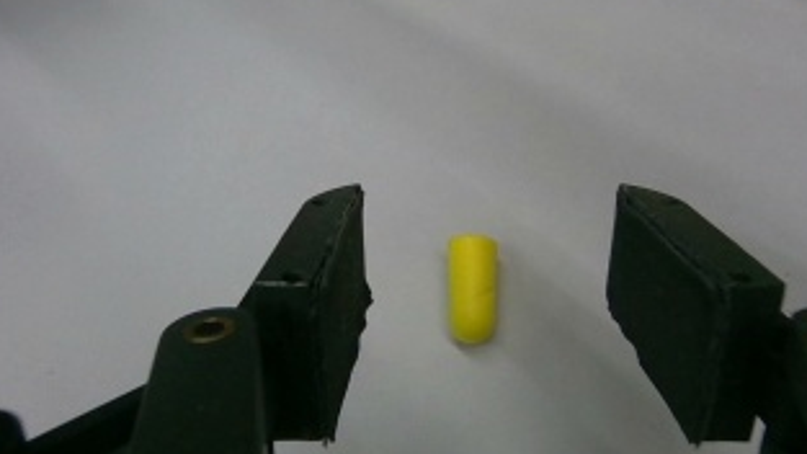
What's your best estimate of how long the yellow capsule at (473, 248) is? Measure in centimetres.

2.5 cm

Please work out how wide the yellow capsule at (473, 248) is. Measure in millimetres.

11 mm

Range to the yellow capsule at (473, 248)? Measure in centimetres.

13.5 cm

